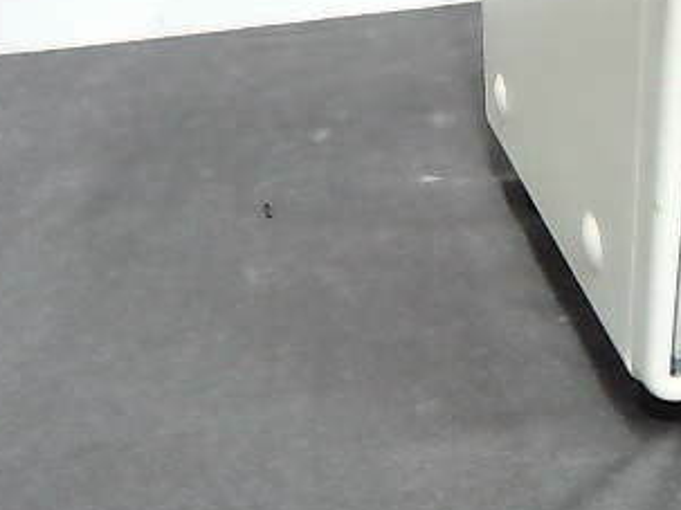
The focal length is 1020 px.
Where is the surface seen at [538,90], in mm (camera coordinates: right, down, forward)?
(68, -56, 348)

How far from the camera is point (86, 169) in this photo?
20.63 inches

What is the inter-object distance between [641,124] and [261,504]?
0.152 meters

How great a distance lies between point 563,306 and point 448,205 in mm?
94

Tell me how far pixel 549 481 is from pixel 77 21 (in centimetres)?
50.2

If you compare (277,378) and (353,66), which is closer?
(277,378)

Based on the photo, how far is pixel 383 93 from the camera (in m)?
0.569

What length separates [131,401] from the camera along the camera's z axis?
35.0cm

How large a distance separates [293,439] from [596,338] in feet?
0.366

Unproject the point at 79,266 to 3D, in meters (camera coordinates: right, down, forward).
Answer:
(-0.109, 0.005, 0.437)

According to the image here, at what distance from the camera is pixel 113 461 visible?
0.324m

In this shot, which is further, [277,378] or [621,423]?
[277,378]

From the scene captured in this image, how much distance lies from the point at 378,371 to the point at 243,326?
0.061 m

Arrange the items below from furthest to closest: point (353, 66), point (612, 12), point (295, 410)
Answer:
point (353, 66) > point (295, 410) > point (612, 12)

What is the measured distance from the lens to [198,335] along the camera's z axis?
380mm

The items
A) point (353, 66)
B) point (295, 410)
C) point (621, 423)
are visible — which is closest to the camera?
point (621, 423)

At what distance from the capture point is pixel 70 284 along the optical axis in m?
0.425

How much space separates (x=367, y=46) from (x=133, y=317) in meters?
0.302

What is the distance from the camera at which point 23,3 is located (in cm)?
67.5

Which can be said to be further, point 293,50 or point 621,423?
point 293,50

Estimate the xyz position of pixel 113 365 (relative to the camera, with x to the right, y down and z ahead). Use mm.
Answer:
(-81, 40, 370)

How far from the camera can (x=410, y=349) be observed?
35.8 cm

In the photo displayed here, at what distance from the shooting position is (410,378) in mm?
344
